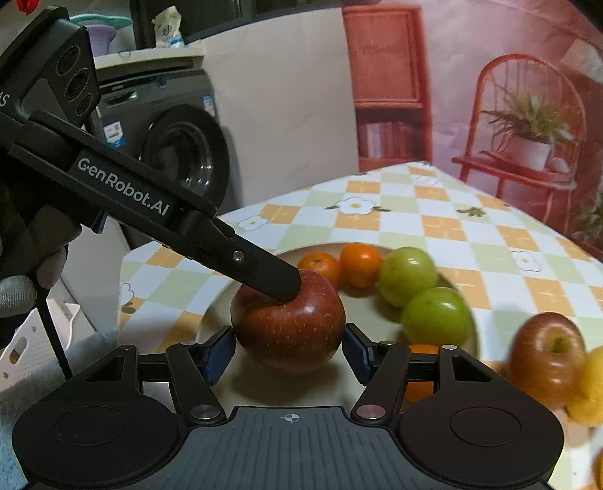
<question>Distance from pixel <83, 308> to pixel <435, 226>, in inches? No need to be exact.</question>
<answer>36 in</answer>
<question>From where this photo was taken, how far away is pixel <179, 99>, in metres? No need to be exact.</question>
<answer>Its depth is about 0.87 m.</answer>
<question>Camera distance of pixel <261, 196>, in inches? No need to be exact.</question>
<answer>Its depth is about 52 in.</answer>
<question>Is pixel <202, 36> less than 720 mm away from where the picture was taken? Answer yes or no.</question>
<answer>No.</answer>
